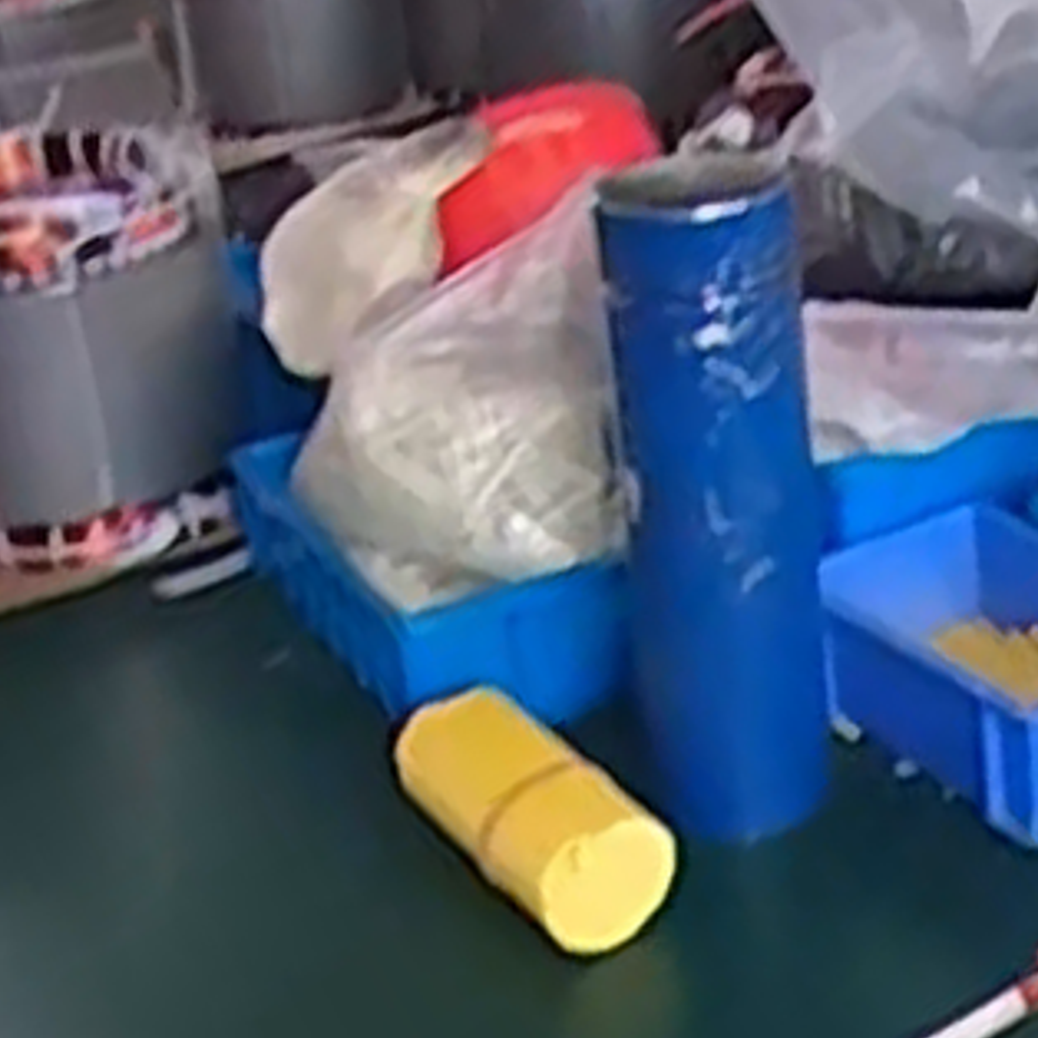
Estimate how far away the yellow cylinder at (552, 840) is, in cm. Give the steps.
Edges: (419, 708), (649, 925)
Real span: about 10.3 cm
Span in the image = sqrt((649 - 419)^2 + (925 - 708)^2) = 316 px
Focal length: about 2210 px
Depth = focal length * real span / span in the image = 2210 * 10.3 / 316 = 72.0 cm
